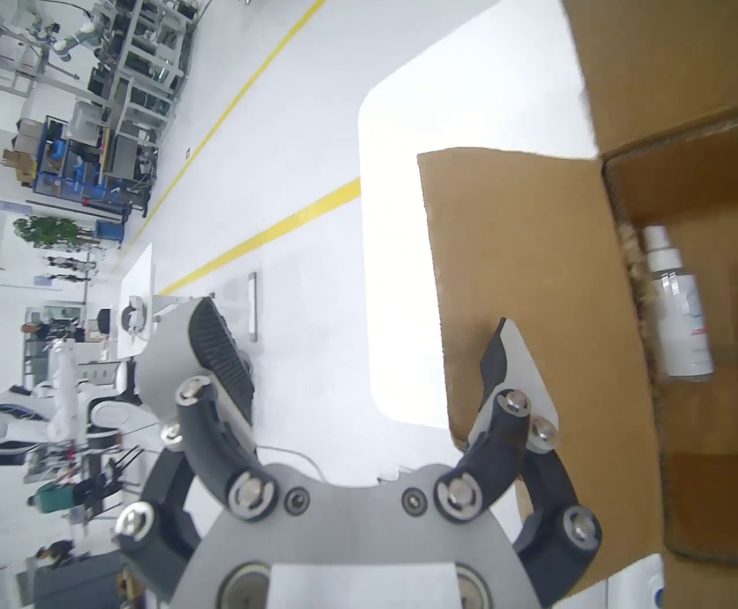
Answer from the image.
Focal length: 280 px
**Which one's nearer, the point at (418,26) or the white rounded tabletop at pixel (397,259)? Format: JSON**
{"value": "white rounded tabletop at pixel (397,259)"}

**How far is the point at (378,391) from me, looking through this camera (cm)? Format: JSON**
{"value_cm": 45}

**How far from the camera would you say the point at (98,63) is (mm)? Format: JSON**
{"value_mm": 3070}

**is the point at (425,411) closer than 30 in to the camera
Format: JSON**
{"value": true}

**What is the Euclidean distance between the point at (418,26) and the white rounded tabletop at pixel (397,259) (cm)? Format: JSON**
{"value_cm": 139}

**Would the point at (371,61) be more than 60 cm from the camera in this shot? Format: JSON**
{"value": true}

